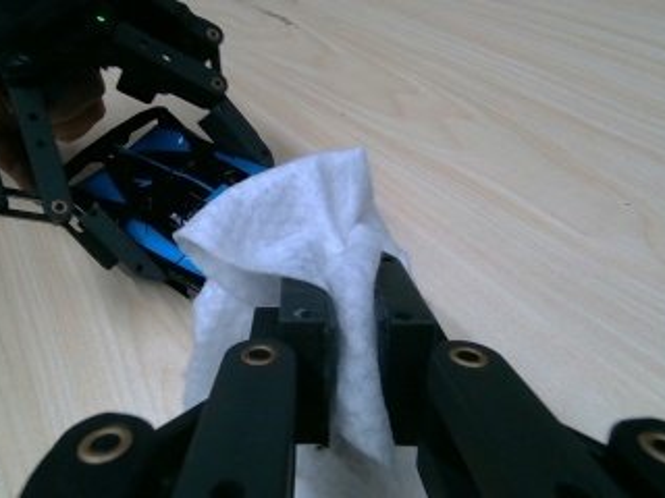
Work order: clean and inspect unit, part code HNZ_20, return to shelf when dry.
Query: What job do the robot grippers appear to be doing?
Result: They seem to be wiping a blue and black object with a white cloth while another gripper holds it.
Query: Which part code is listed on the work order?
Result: The part code listed is HNZ_20.
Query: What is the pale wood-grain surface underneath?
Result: The grippers, the white cloth and the blue and black object.
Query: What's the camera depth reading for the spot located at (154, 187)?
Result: 194 mm.
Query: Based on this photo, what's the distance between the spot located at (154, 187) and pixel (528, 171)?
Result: 167 mm.
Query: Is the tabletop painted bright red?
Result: No, it isn't.
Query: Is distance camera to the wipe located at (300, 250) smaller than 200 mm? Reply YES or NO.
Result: YES.
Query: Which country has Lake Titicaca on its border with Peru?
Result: Bolivia shares Lake Titicaca with Peru.
